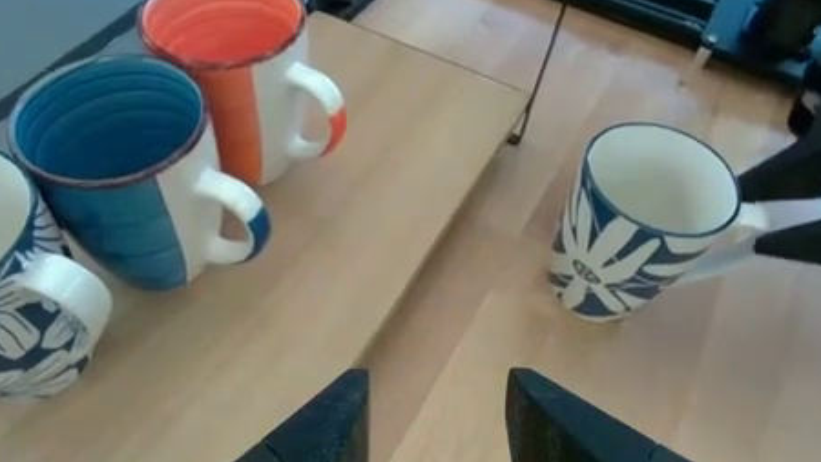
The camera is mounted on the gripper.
between the wooden board at (219,353) and the orange mug at (223,17), the one farther from the fingertips is the orange mug.
The gripper backs away from the dark blue mug at (110,134) by moving to the right.
Toward the wooden board at (219,353), the dark blue mug at (110,134) must move in the image in this vertical direction: down.
